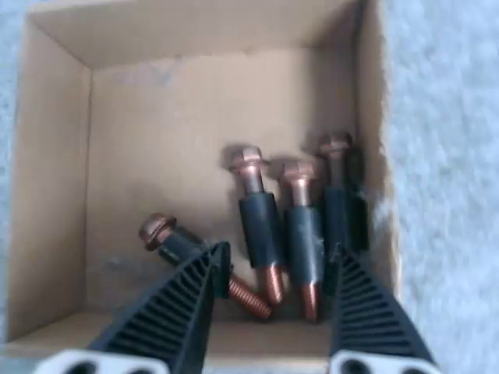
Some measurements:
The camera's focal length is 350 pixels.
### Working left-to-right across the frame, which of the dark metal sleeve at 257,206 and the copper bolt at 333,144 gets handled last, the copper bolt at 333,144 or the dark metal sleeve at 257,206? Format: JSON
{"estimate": "the copper bolt"}

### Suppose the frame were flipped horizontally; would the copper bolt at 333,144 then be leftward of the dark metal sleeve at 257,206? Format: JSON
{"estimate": "yes"}

